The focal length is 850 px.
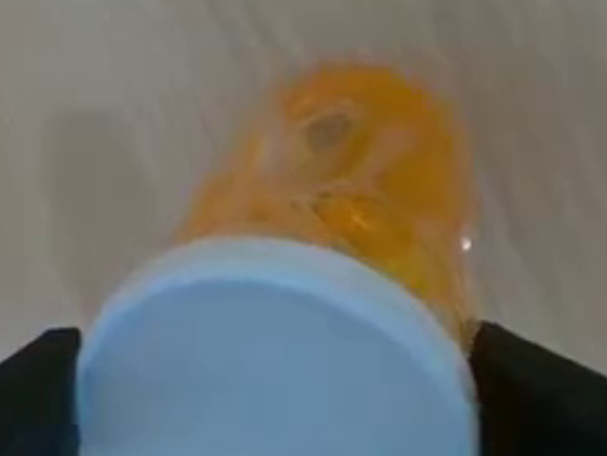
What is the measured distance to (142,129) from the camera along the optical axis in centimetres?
15.4

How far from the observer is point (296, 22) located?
0.479 ft

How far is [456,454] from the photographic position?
0.297 ft

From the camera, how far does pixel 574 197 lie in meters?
0.155

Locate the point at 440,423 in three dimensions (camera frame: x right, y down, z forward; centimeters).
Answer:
(1.4, 2.0, 8.9)

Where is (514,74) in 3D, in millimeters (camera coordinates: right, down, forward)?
(35, -26, 148)

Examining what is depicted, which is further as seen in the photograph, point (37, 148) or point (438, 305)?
point (37, 148)

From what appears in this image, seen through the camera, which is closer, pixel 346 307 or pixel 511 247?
pixel 346 307

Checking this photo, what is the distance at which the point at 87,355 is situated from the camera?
9.0 centimetres

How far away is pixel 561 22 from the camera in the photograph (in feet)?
0.477

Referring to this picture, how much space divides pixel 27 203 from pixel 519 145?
90 millimetres

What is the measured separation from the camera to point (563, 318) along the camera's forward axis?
6.39 inches

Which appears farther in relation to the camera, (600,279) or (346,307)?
(600,279)

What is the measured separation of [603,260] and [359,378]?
0.085 meters

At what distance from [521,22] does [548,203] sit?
3.2 cm

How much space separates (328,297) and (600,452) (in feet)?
0.092

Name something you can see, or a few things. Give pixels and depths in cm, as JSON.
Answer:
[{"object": "orange cylindrical medicine bottle", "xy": [320, 321], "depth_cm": 8.5}]

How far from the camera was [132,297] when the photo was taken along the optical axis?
0.283 ft
